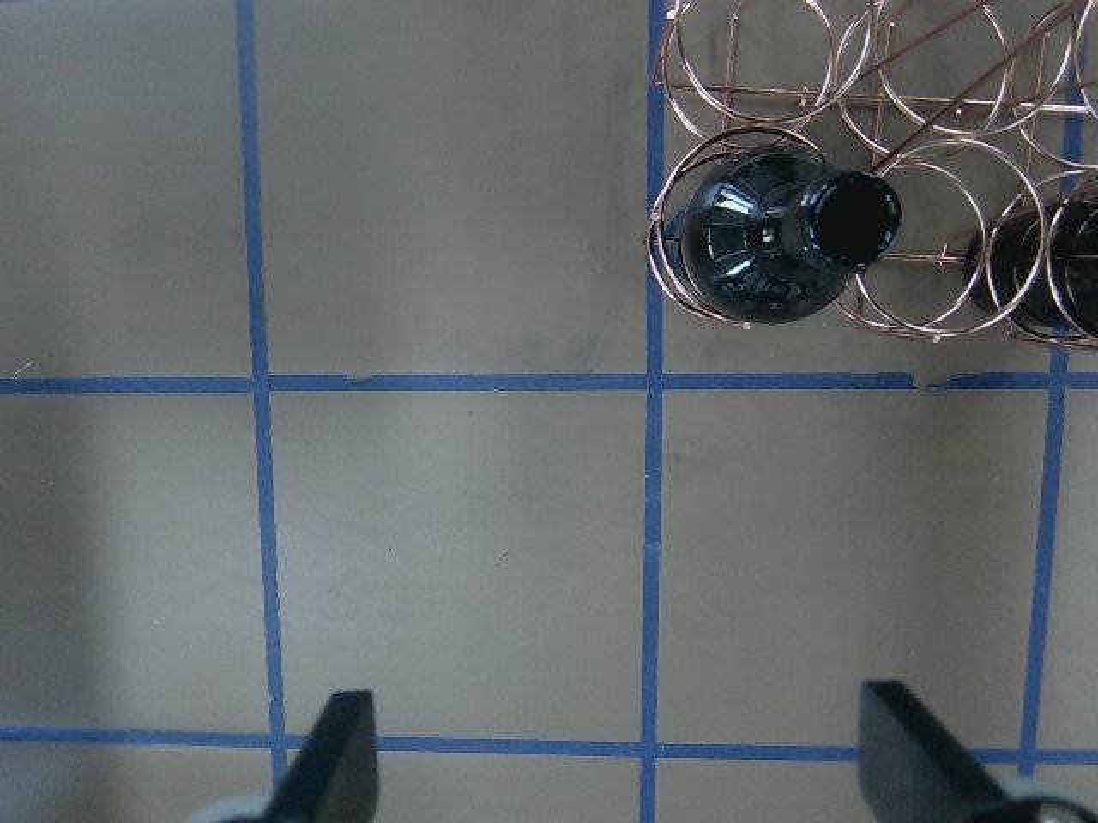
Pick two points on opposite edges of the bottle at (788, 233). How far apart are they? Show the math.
Real span ≈ 7.0 cm
Endpoints: (721, 161), (842, 290)
Apparent span = √((842 - 721)² + (290 - 161)²) = 177 px
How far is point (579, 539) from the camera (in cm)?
50.3
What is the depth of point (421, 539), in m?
0.509
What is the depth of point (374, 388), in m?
0.498
